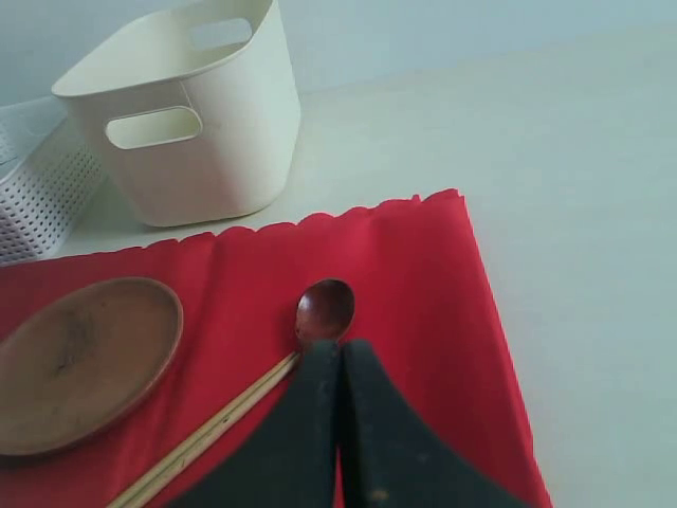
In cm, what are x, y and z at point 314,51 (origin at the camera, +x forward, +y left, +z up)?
(65.3, 2.7, 22.7)

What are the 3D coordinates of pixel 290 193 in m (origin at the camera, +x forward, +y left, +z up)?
(0.499, 0.044, 0.038)

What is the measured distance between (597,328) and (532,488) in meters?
0.111

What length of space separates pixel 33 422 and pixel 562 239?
37.3cm

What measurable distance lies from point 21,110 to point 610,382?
2.178 ft

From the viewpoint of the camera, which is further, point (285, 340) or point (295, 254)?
point (295, 254)

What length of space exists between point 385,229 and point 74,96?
0.858 ft

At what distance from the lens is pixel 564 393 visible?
0.920ft

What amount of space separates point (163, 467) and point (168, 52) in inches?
18.66

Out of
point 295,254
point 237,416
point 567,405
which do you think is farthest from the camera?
point 295,254

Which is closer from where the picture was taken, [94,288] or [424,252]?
[424,252]

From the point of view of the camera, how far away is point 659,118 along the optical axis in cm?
46.3

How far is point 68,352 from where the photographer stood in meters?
0.381

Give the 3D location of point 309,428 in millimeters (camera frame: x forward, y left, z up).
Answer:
(80, 4, -30)

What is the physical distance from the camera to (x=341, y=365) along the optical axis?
101mm

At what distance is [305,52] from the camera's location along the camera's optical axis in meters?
0.655

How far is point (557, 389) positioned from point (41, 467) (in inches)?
11.81

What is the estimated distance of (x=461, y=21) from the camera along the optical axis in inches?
24.47

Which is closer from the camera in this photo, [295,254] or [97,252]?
[295,254]

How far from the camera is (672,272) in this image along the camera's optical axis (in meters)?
0.328

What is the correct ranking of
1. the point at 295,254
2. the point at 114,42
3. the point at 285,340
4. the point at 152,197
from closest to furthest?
1. the point at 285,340
2. the point at 295,254
3. the point at 152,197
4. the point at 114,42

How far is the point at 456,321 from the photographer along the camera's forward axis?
12.74 inches

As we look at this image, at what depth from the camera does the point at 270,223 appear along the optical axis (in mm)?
467
